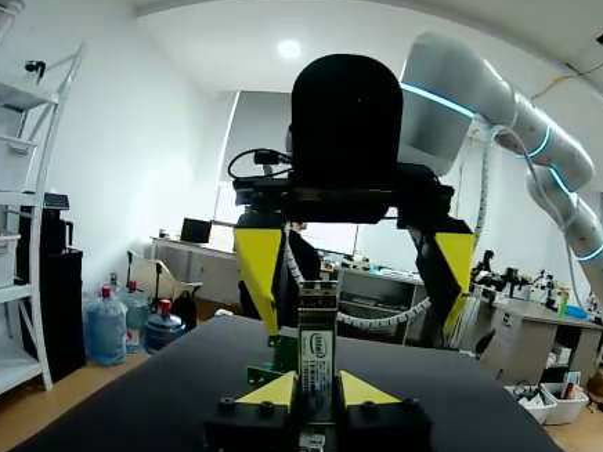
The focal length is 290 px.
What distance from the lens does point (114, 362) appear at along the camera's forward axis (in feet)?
4.584

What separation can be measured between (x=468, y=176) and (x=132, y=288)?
3.392 meters

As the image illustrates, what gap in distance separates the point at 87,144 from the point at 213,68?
5.307ft

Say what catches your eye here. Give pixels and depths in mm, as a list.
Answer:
- optical module [316, 339]: 103 mm

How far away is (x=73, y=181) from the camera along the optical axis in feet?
5.118

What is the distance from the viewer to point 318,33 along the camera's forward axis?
76.83 inches

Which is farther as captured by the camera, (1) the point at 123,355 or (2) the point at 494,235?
(2) the point at 494,235

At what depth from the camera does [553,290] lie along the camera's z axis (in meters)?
2.080

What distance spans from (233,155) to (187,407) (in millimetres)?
3238

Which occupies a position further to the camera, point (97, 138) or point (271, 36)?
point (271, 36)

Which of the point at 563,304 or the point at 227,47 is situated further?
the point at 227,47

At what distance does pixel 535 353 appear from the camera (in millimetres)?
1372

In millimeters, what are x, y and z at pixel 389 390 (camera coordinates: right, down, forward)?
(151, 282, 428)

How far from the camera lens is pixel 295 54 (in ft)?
7.656

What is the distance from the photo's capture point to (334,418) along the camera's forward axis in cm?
9.0

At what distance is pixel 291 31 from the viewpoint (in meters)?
1.960

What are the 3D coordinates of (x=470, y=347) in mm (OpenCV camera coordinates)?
(1393, 963, 1939)

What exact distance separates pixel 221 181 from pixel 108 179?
151.6cm
